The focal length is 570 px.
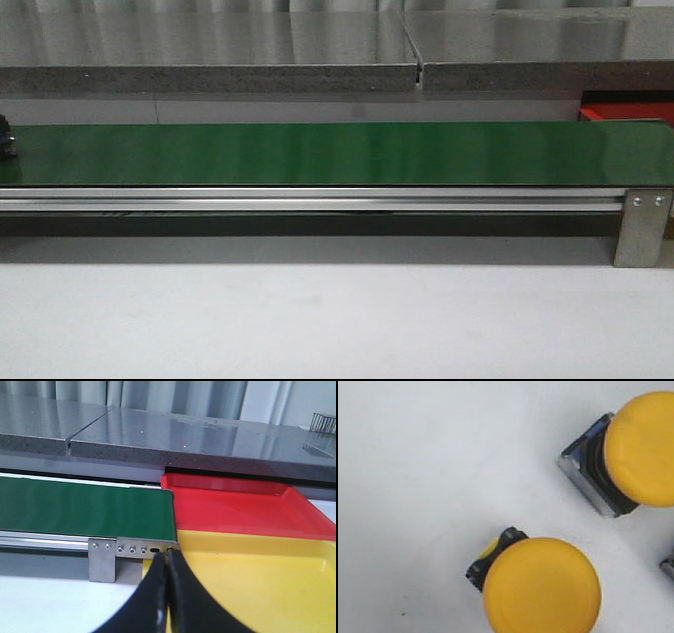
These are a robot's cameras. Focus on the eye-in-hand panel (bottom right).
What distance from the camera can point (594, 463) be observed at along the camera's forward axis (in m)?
0.23

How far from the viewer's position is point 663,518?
266 millimetres

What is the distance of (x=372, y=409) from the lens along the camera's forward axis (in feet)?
0.83

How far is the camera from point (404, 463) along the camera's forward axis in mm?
253

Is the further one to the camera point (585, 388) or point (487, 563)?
point (585, 388)

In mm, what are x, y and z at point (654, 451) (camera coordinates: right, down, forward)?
(48, -18, 189)

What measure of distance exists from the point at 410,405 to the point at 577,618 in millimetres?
126

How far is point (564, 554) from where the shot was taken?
7.22 inches

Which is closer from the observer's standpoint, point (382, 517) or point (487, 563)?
point (487, 563)

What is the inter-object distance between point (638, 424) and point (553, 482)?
76 mm

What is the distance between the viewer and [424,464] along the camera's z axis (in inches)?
10.01

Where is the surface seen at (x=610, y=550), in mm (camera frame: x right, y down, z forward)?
(48, 20, 262)

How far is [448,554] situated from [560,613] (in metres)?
0.09

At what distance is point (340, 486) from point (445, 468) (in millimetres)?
47

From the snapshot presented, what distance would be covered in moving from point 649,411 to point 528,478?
8.1 cm

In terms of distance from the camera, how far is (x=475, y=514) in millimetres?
256

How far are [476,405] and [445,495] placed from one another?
43 mm

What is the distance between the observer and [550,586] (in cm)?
18.2

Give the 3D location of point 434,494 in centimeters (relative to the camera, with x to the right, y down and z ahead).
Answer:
(-3.2, -0.6, 25.4)

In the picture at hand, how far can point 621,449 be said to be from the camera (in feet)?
0.62
